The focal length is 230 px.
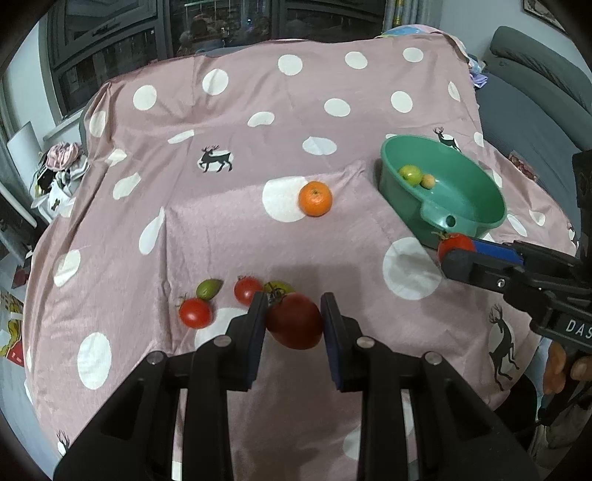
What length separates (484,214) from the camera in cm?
26.9

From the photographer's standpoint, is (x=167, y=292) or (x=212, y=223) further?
(x=212, y=223)

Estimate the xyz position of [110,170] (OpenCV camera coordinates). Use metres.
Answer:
(-0.421, -0.161, 0.366)

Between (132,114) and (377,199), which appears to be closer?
(377,199)

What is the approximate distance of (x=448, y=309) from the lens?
0.18 metres

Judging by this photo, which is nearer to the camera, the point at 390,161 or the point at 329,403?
the point at 329,403

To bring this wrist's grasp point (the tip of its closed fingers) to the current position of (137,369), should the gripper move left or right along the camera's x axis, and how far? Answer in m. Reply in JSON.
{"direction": "left", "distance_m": 0.055}

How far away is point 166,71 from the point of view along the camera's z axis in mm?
378

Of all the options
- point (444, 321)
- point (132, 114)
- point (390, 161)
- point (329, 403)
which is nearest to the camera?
point (329, 403)

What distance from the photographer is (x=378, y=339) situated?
0.19 metres

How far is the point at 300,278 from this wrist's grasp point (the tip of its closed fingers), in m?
0.11

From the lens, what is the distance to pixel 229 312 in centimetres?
21.4

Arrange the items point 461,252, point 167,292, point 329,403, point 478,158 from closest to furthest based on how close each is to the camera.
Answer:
point 461,252 < point 329,403 < point 167,292 < point 478,158

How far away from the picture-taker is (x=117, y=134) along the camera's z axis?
39.9 centimetres

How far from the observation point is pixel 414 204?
22.6 centimetres

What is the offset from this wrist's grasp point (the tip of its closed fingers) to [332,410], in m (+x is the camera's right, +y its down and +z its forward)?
(0.029, 0.105, 0.018)

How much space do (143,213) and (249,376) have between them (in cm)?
32.9

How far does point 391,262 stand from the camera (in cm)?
23.1

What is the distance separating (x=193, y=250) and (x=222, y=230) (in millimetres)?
45

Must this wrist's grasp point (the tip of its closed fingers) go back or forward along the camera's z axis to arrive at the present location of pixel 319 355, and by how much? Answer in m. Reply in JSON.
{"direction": "forward", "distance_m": 0.057}

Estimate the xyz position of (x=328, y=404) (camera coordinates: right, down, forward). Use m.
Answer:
(0.026, 0.136, 0.154)

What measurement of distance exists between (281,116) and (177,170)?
0.925 feet

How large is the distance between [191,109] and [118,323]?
50.6 cm

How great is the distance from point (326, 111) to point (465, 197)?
385 millimetres

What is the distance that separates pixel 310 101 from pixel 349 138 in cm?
17.8

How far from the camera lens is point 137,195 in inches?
12.47

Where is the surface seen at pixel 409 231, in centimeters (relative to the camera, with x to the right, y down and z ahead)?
(13.0, -1.2, 23.9)
